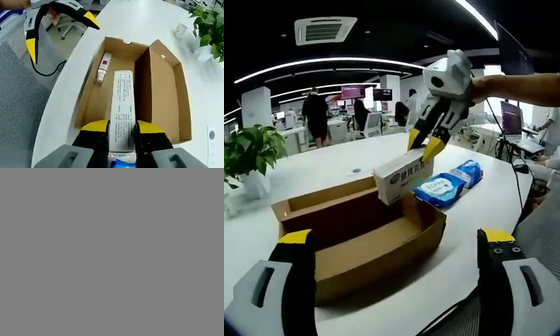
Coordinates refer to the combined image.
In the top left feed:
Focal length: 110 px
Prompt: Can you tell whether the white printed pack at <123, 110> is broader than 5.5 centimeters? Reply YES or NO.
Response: NO

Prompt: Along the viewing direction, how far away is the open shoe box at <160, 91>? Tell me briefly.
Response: In this image, the depth of the open shoe box at <160, 91> is roughly 28.6 centimeters.

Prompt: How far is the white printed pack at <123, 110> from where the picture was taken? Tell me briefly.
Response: The depth of the white printed pack at <123, 110> is 12.2 centimeters.

